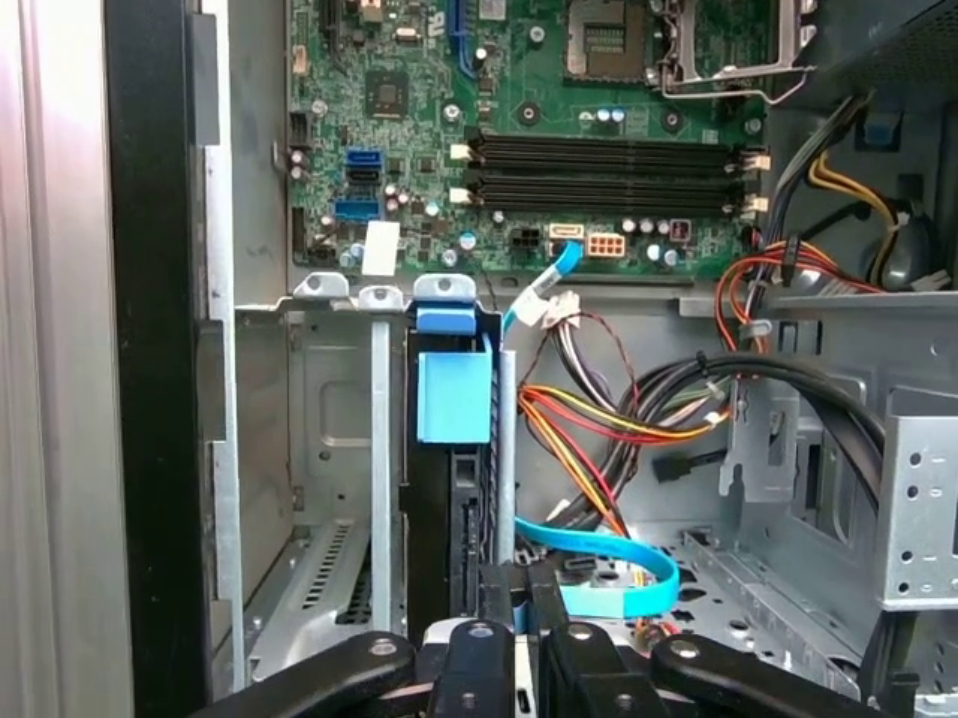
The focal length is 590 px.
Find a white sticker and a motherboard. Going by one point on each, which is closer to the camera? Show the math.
White sticker: pixel (380, 249), depth ≈ 24.5 cm
Motherboard: pixel (526, 89), depth ≈ 30.0 cm
Depths: 24.5 < 30.0
Answer: white sticker
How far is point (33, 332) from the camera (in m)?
0.31
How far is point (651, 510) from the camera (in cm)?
34.3
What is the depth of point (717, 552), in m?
0.33
